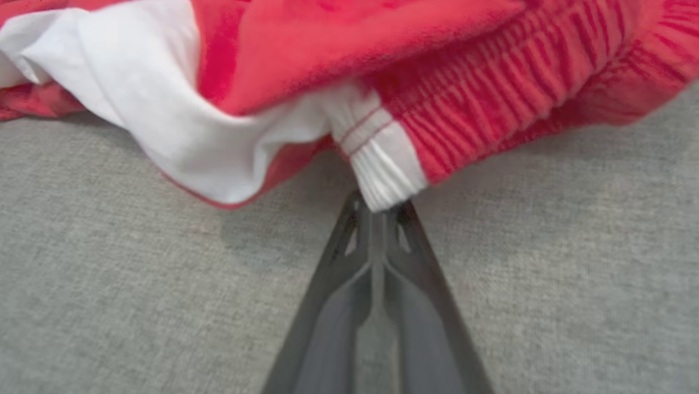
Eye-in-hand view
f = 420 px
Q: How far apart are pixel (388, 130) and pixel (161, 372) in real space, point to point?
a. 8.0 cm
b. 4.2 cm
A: a. 8.0 cm
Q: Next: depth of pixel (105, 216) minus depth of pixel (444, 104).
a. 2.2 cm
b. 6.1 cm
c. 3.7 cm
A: b. 6.1 cm
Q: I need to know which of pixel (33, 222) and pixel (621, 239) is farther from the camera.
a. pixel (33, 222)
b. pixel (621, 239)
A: a. pixel (33, 222)
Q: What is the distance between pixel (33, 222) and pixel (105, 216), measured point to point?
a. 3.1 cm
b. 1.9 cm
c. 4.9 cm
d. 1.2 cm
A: a. 3.1 cm
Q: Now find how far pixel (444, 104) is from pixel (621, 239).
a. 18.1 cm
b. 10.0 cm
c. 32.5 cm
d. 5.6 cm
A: d. 5.6 cm
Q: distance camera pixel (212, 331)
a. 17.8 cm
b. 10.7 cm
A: b. 10.7 cm
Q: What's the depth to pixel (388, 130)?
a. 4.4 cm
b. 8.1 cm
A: b. 8.1 cm
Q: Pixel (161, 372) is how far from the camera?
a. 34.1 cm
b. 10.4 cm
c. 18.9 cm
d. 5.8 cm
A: b. 10.4 cm
